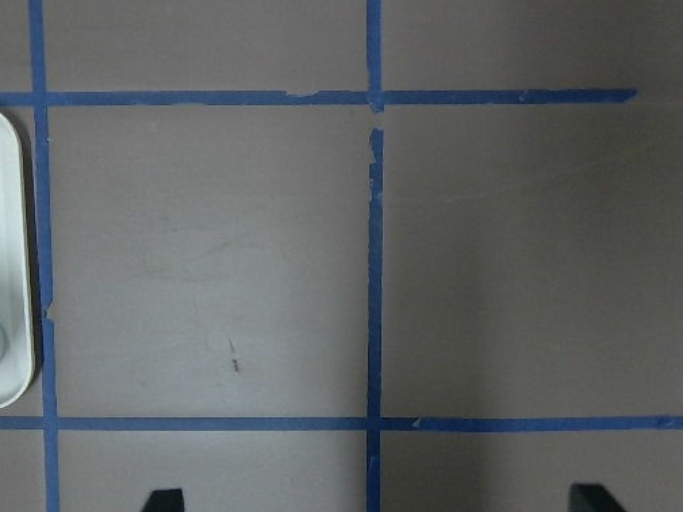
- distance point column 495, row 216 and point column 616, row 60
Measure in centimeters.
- about 13.8 centimeters
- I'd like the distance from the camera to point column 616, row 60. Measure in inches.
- about 17.9 inches
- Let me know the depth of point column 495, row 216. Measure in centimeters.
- about 45.9 centimeters
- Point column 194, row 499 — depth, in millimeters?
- about 468 millimeters
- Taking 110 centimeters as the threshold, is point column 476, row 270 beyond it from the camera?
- no
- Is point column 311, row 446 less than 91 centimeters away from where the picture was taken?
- yes
